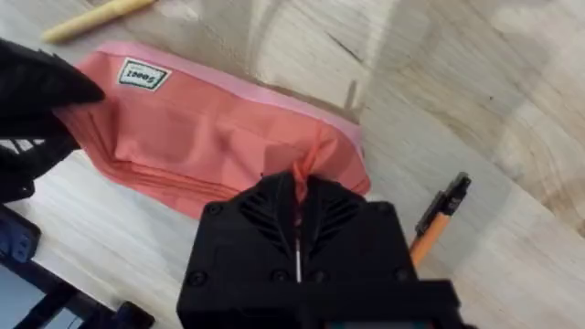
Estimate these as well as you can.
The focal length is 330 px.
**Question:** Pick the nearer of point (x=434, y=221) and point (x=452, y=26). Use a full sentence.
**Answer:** Comparing how far point (x=434, y=221) and point (x=452, y=26) are from the camera, the nearer is point (x=452, y=26).

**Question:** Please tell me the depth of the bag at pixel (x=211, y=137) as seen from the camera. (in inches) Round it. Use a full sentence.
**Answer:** The camera sees the bag at pixel (x=211, y=137) at a depth of 9 in.

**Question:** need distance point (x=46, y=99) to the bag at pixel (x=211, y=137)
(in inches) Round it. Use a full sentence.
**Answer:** Taking depth into account, point (x=46, y=99) and the bag at pixel (x=211, y=137) are 4 in apart.

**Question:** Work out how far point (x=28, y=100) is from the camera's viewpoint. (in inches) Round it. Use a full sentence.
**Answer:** Point (x=28, y=100) appears at a camera distance of 7 in.

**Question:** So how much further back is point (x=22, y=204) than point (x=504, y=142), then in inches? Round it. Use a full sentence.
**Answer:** Subtracting the depth of point (x=504, y=142) from that of point (x=22, y=204) gives 6 in.

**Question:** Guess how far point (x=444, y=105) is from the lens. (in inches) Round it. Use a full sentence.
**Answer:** In camera coordinates, point (x=444, y=105) has a depth of 9 in.

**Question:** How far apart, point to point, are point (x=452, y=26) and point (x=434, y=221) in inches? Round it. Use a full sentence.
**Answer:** Point (x=434, y=221) lies at a distance from point (x=452, y=26) of about 6 in.

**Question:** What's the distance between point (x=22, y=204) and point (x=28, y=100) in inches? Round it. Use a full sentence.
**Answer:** The estimated distance from point (x=28, y=100) to point (x=22, y=204) is 11 in.

